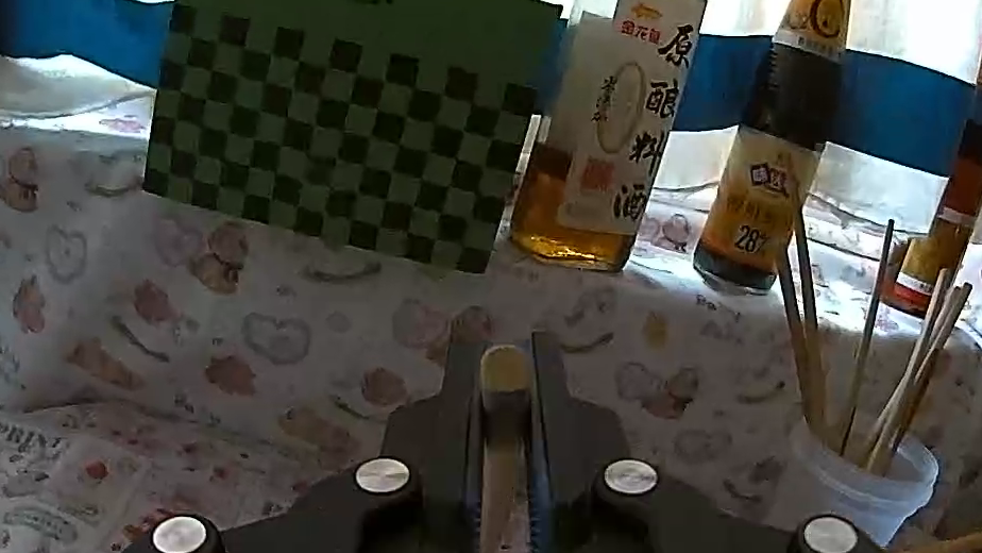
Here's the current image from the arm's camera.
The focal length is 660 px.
What would you say the width of the green checkered board is? 0.091 m
What's the distance to the green checkered board from the camera position? 0.285 m
